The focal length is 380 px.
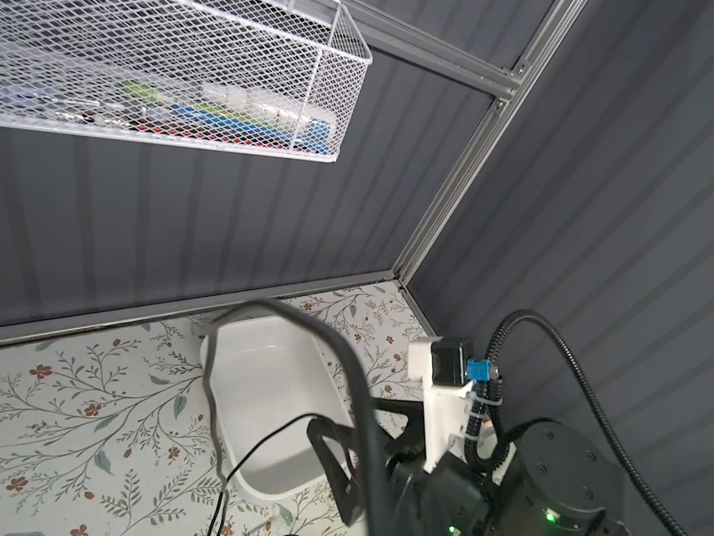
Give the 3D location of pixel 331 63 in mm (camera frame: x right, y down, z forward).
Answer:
(-19, -168, 358)

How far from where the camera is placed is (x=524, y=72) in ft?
2.08

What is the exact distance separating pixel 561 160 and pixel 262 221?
506 millimetres

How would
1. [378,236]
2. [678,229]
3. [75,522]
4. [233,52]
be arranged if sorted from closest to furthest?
[233,52], [75,522], [678,229], [378,236]

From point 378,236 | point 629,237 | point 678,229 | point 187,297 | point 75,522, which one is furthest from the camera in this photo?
point 378,236

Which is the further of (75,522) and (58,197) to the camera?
(58,197)

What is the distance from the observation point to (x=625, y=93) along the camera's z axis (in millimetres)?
529

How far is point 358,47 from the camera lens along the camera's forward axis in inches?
15.84

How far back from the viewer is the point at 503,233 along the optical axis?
718mm

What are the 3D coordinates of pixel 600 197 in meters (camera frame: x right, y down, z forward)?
(0.391, -0.107, 0.564)

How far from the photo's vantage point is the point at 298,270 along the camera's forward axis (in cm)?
78.1

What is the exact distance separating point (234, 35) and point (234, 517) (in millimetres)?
484

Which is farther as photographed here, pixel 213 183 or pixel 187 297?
pixel 187 297

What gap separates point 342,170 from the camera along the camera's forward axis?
64.3 centimetres

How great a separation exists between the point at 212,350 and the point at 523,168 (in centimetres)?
58.8

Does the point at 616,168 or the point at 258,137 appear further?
the point at 616,168

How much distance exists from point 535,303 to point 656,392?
23.4cm

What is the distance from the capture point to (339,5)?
421mm

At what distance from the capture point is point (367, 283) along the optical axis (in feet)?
2.86

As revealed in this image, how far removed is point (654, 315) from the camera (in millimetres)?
509

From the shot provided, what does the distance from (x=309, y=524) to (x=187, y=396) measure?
0.24 metres

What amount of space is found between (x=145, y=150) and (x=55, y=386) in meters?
0.29

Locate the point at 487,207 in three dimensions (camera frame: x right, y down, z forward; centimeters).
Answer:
(26.7, -11.4, 74.5)
